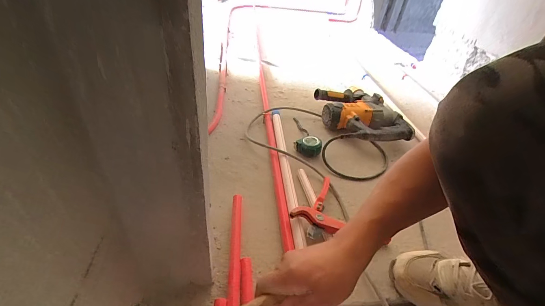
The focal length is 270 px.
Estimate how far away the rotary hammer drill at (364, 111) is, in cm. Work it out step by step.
Edges: (322, 109), (414, 130)
Physical size: about 31.3 cm
Size in the image = sqrt((414 - 322)^2 + (130 - 109)^2) = 94 px
Distance from the camera = focal length * physical size / size in the image = 270 * 31.3 / 94 = 89.9 cm
